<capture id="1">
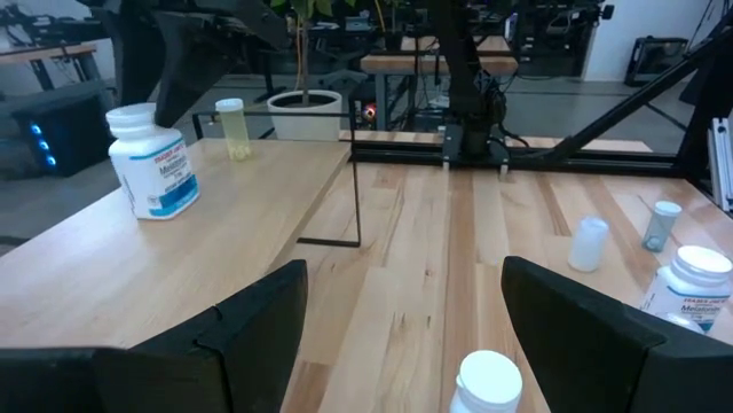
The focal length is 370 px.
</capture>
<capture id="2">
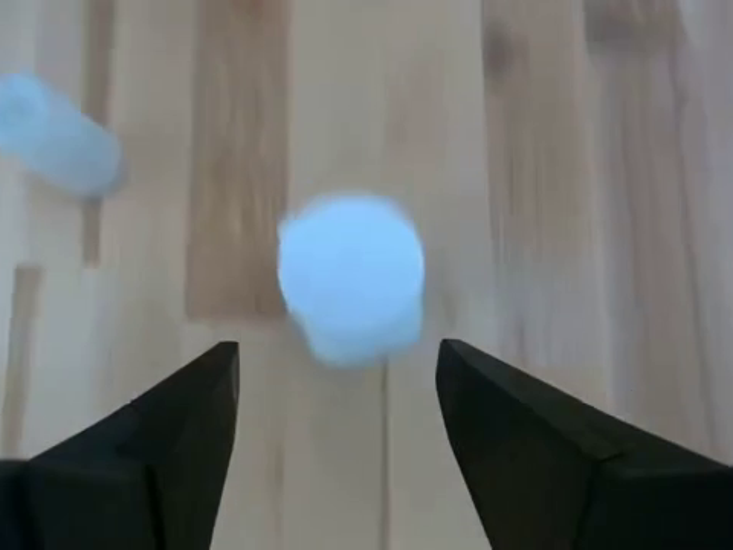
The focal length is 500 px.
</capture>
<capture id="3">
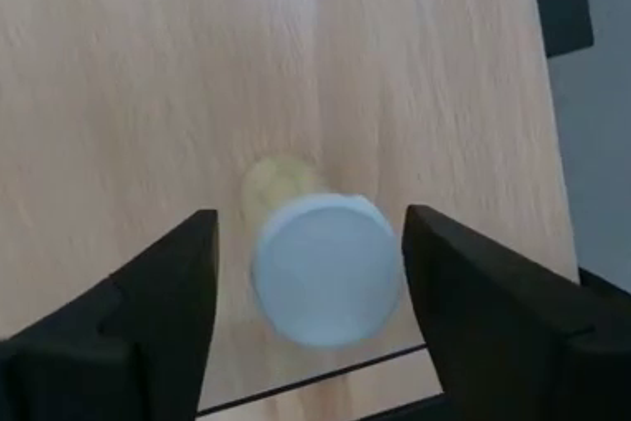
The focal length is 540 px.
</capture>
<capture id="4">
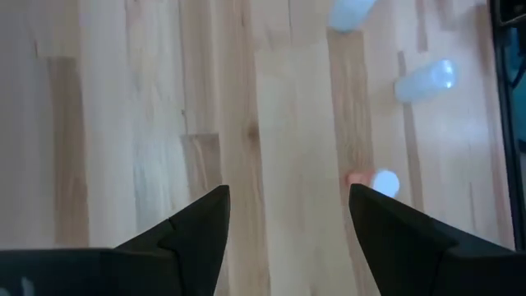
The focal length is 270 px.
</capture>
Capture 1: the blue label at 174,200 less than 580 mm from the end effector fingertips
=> Yes
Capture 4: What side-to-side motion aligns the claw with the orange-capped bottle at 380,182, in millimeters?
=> About 96 mm right, I think.
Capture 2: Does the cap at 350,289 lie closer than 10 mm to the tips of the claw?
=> No
